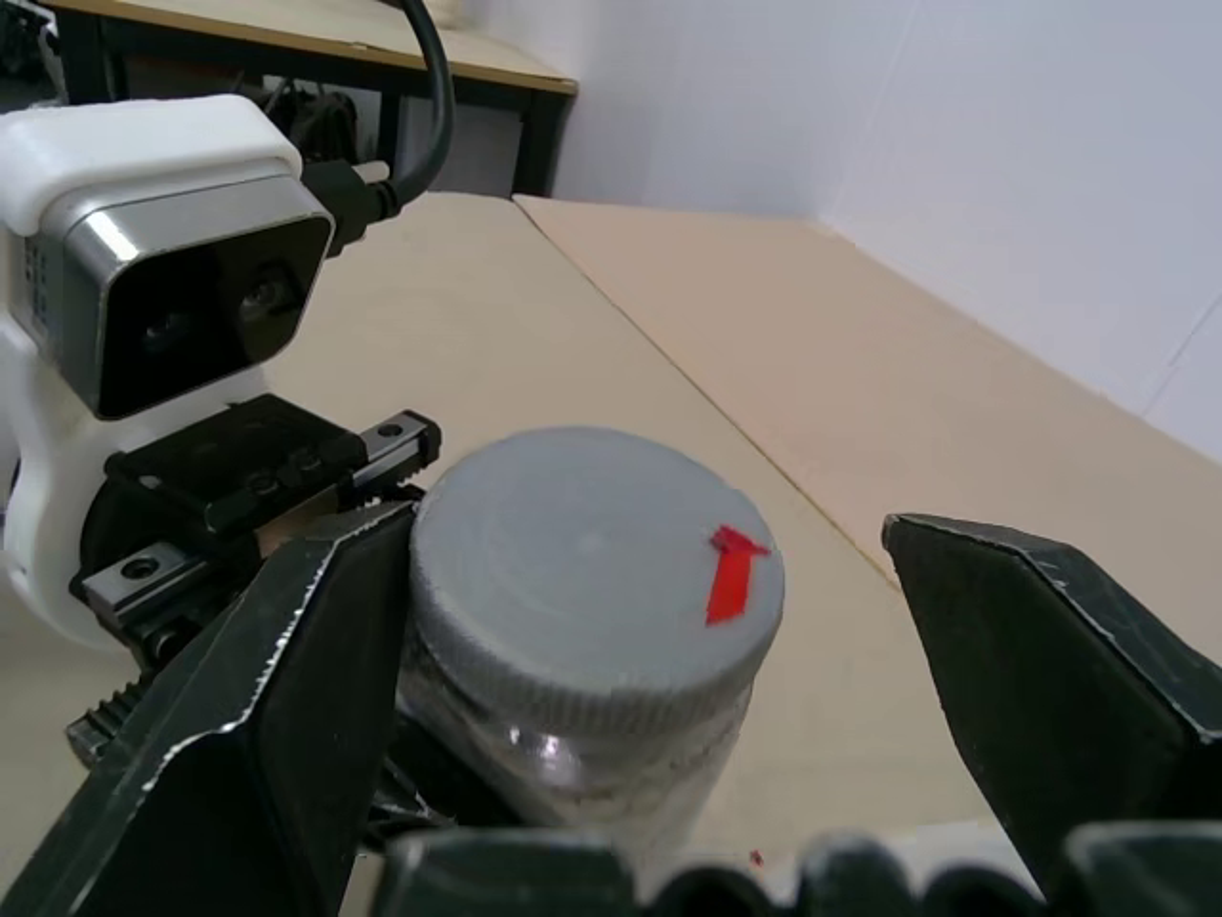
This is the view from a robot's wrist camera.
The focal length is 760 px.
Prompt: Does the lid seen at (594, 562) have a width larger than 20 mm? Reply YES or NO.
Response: YES

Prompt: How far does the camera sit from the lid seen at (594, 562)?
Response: Roughly 88 mm.

